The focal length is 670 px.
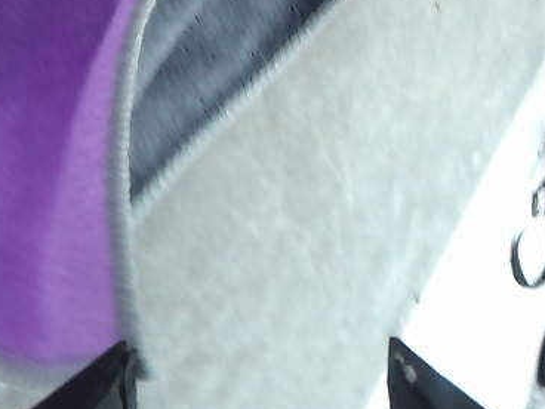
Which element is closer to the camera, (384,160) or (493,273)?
(384,160)

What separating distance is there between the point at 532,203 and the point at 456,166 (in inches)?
5.37

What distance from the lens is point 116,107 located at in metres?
0.190

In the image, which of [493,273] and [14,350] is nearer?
[14,350]

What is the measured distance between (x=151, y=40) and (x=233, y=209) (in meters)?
0.074

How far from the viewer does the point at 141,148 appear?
0.712 feet

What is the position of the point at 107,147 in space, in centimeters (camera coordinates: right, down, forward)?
(-4.7, -1.6, 18.9)

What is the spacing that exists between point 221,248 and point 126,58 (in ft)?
0.293

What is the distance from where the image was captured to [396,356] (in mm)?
123

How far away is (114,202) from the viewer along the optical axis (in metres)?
0.192

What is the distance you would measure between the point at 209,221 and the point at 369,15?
0.135 metres

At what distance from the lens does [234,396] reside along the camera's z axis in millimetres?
271

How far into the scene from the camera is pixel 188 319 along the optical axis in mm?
246

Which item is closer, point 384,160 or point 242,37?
point 242,37

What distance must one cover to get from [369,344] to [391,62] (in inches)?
5.64

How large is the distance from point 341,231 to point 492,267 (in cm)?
18.6

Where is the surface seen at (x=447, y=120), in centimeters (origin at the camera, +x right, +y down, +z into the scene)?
(10.0, -4.8, 38.8)

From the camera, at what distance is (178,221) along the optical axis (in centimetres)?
23.6

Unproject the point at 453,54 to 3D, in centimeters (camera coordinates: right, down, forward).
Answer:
(10.3, -8.5, 38.4)

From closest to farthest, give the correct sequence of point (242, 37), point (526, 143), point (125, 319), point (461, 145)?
point (125, 319)
point (242, 37)
point (461, 145)
point (526, 143)

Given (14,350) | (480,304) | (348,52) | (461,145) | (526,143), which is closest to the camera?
(14,350)

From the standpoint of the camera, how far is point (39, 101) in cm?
17.6

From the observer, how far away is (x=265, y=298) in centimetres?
27.9
